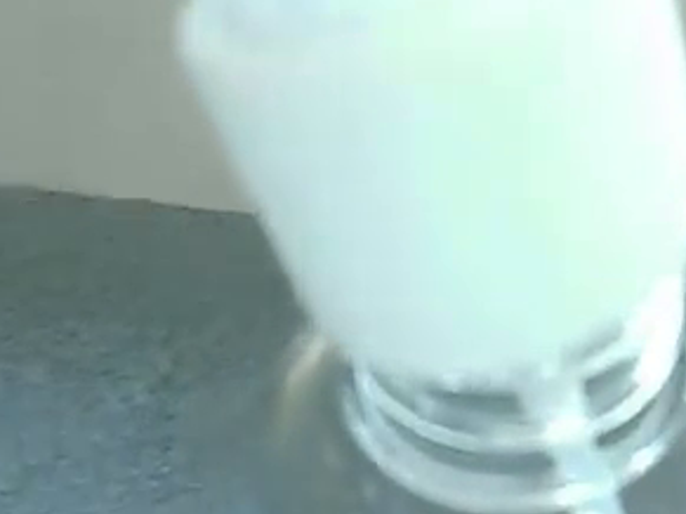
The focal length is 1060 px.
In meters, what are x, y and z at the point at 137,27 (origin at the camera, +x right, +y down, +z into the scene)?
(-0.110, -0.125, 0.616)

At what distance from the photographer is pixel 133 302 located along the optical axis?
56.7 cm

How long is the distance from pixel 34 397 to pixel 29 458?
1.85 inches

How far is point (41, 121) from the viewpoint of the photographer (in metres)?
0.692

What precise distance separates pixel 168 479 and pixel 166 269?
180 mm

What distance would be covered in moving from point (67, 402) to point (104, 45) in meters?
0.230

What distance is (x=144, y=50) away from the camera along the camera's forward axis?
622 mm

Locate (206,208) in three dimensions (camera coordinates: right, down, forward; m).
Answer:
(-0.080, -0.028, 0.654)

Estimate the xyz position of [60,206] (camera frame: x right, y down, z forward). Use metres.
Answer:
(-0.172, -0.030, 0.688)

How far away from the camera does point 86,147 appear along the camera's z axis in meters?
0.683

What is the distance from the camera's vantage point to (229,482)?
42.6cm

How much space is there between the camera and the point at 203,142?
633mm

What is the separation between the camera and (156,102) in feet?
2.087

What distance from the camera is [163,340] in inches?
20.87

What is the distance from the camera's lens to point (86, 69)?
0.651 m

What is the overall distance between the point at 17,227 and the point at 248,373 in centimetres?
24.2
